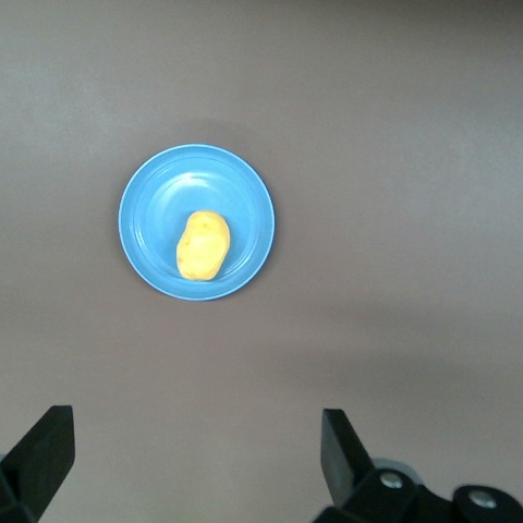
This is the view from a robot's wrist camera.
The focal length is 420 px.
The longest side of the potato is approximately 8.8 cm.
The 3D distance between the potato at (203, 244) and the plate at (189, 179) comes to 9.0 cm.
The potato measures 5.9 cm across.
